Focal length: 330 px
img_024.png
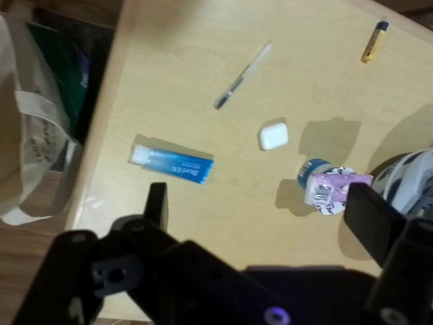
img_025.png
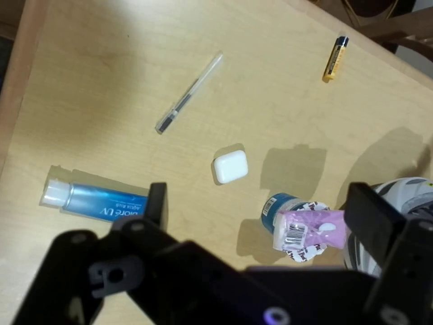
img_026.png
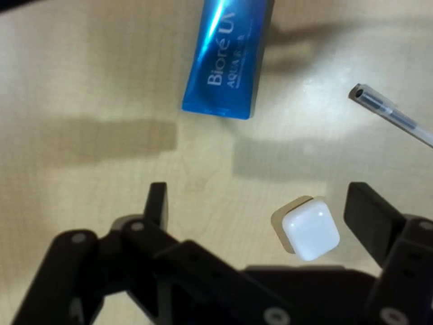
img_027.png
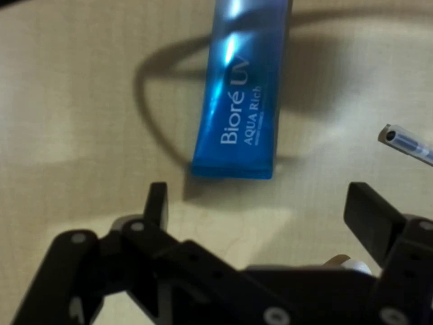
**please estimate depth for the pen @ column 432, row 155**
261 millimetres.

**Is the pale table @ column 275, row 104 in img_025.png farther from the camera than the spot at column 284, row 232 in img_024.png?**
No.

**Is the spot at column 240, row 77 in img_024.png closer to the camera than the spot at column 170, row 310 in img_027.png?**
No.

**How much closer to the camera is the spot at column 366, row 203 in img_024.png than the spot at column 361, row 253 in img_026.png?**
195 millimetres.

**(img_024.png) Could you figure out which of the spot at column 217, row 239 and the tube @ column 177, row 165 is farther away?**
The spot at column 217, row 239.

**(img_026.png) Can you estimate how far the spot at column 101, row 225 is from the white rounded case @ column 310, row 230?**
183 millimetres.

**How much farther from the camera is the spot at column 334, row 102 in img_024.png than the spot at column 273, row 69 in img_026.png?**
379 millimetres.

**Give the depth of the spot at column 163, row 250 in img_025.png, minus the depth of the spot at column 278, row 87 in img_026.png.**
-179 millimetres.

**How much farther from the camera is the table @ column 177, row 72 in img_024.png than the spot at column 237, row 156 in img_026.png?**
260 millimetres.

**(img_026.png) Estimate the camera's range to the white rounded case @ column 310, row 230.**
301 millimetres.

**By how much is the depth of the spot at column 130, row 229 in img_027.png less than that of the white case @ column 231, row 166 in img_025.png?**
392 millimetres.

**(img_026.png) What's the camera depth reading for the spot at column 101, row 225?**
276 millimetres.

